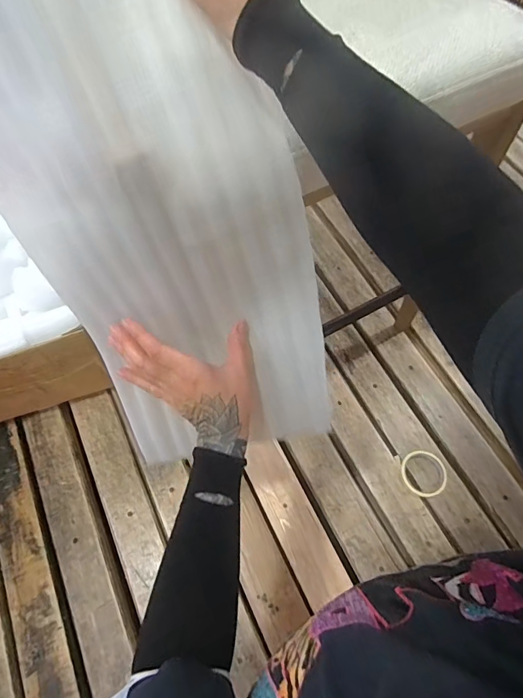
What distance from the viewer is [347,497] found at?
861 millimetres

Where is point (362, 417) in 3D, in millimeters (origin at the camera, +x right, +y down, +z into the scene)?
(225, 152, 932)

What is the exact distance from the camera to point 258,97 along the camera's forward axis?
337 millimetres

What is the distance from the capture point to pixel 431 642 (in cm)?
22.9

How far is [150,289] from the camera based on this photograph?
41.2 cm

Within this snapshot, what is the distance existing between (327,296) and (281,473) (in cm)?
45.9

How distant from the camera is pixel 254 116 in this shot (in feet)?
1.118

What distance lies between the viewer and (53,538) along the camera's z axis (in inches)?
32.77

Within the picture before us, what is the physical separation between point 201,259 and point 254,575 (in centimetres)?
65.6

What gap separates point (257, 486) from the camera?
0.864 meters

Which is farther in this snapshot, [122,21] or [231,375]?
[231,375]

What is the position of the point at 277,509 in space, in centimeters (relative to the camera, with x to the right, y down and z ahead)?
(3.3, 32.6, 84.9)

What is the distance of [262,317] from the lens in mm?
454

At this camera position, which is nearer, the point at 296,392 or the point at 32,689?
the point at 296,392

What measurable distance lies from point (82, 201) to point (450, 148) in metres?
0.274

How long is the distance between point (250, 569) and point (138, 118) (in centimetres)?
77.4

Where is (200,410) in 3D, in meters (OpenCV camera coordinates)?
(-0.063, 0.064, 0.433)

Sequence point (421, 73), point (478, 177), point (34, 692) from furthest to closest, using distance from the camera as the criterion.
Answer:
point (34, 692)
point (421, 73)
point (478, 177)

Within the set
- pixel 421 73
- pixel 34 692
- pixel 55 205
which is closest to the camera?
pixel 55 205

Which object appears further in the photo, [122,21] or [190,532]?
[190,532]

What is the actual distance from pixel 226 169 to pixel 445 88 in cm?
24.6

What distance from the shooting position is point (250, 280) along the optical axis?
1.394 ft

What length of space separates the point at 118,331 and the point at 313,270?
21.1 cm
